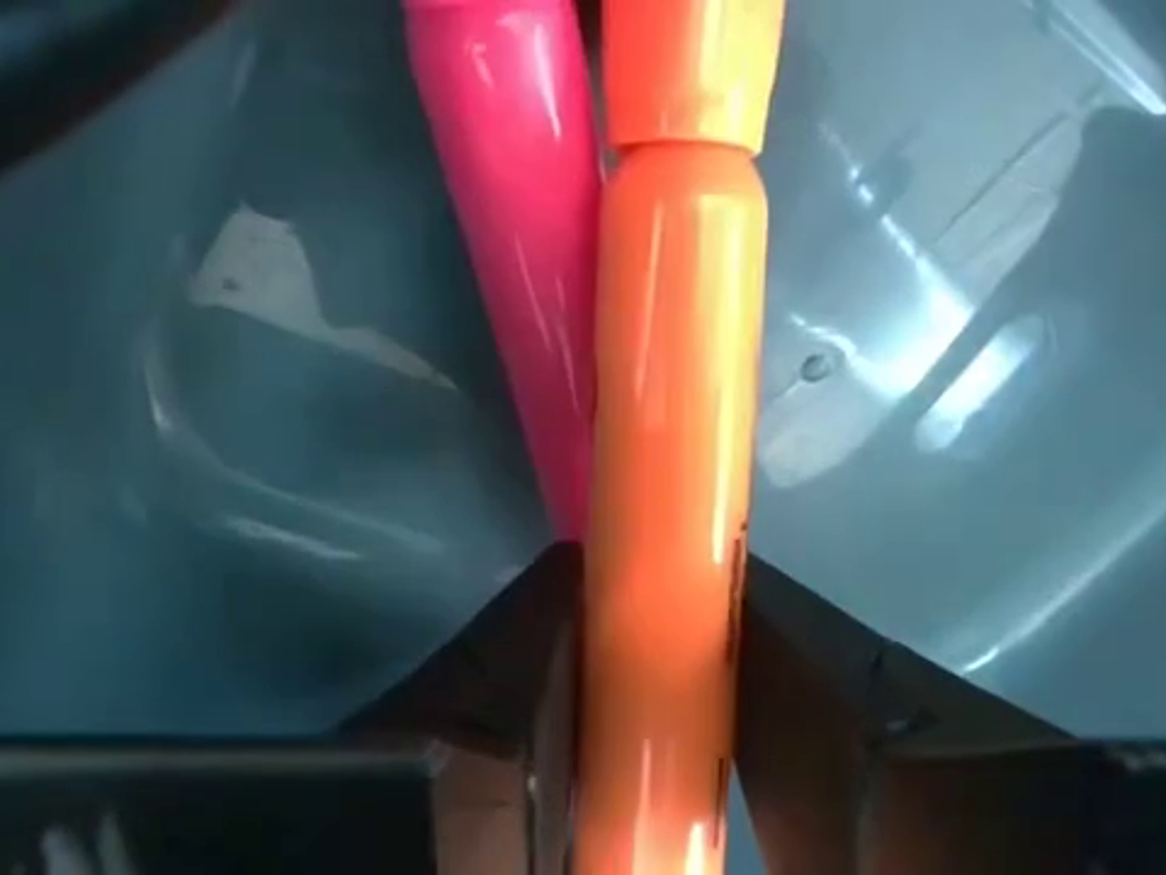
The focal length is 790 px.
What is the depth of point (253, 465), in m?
0.116
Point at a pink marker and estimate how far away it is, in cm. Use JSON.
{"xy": [501, 219], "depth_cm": 8.8}
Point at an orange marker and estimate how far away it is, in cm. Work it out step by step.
Location: (674, 365)
Endpoints: (597, 434), (755, 440)
Span in pixels = sqrt((755 - 597)**2 + (440 - 434)**2) = 158 px
Physical span ~ 1.7 cm
Distance = focal length * physical span / span in pixels = 790 * 1.7 / 158 = 8.5 cm
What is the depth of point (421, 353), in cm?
11.2
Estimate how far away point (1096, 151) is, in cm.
11.4
